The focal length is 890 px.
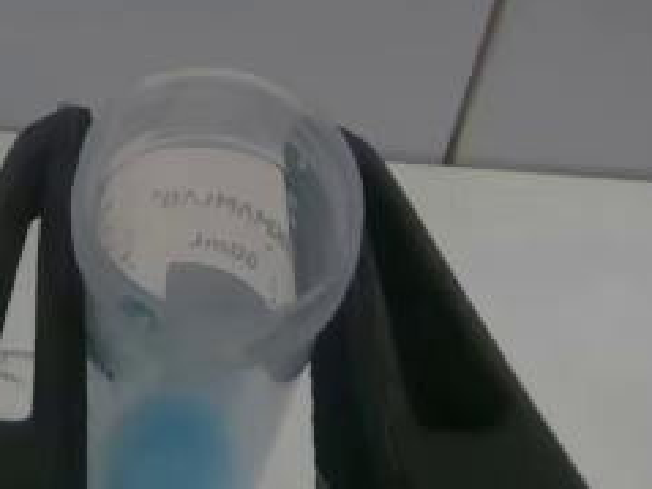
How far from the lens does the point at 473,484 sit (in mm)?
80

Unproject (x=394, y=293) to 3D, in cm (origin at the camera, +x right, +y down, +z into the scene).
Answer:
(0.7, 0.5, 9.8)

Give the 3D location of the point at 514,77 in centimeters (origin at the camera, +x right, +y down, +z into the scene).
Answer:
(7.7, -7.1, 39.9)

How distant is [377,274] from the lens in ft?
0.330

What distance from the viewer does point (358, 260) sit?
0.102m

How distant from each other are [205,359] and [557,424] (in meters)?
0.261

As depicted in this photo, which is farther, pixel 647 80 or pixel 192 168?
pixel 647 80

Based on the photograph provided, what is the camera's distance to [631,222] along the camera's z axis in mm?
422

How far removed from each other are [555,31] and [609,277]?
0.102 metres

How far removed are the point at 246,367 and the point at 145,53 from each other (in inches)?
11.78

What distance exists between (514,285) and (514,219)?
39 millimetres

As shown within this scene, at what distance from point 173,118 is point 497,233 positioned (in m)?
0.305

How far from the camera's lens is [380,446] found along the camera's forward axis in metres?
0.082

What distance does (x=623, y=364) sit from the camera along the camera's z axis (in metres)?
0.364

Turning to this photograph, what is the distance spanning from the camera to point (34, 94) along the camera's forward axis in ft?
1.273

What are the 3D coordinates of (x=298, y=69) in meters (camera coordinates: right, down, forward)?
(-0.012, -0.076, 0.388)

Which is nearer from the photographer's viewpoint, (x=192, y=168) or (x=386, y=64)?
(x=192, y=168)

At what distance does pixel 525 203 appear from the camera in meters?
0.422

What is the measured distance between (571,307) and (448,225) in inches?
2.29

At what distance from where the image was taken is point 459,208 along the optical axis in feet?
1.353
